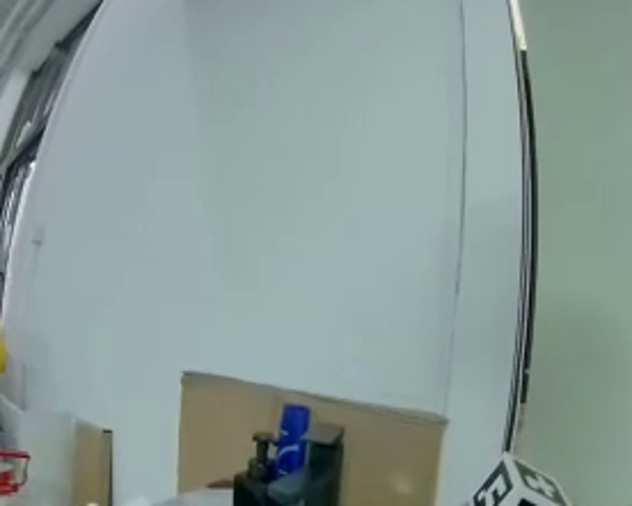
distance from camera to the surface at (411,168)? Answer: 63.3 cm
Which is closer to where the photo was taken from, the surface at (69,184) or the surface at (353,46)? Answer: The surface at (353,46)
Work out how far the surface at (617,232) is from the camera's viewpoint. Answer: 55.3 cm
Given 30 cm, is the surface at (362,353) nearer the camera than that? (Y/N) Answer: N
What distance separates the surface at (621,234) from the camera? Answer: 54.8 cm
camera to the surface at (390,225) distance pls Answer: 61.9 cm
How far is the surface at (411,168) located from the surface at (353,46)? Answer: 38.3 cm
